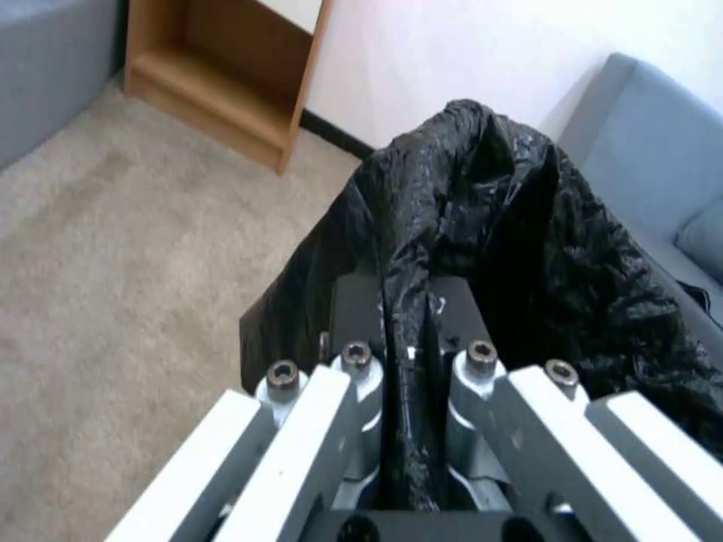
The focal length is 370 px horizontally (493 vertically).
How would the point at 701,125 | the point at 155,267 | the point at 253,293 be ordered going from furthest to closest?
the point at 701,125
the point at 253,293
the point at 155,267

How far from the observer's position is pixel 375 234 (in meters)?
0.128

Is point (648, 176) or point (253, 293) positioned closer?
point (253, 293)

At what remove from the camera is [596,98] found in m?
1.114

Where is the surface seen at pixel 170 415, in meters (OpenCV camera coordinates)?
(-0.238, 0.136, 0.455)

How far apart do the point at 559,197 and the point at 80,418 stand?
49.8 centimetres

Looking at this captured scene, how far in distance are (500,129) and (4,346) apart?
554 millimetres

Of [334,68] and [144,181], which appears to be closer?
[144,181]

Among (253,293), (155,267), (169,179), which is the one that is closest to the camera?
(155,267)

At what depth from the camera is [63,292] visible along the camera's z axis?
49.3 cm

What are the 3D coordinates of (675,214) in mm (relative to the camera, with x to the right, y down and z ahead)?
(969, -130, 1120)

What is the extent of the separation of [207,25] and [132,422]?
3.084ft

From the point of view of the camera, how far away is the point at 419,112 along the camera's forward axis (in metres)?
1.186

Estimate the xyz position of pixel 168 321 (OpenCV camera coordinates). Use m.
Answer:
(-0.283, 0.056, 0.535)

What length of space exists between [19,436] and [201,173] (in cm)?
50.7

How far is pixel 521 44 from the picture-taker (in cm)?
111.0

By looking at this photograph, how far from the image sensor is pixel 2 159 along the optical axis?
0.562m

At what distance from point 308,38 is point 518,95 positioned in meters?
0.672

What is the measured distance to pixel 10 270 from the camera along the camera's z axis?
1.570 feet

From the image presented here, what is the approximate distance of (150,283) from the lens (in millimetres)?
562

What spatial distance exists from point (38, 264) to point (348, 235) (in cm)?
57.5

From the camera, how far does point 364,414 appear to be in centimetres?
8.6

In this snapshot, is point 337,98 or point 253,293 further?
point 337,98
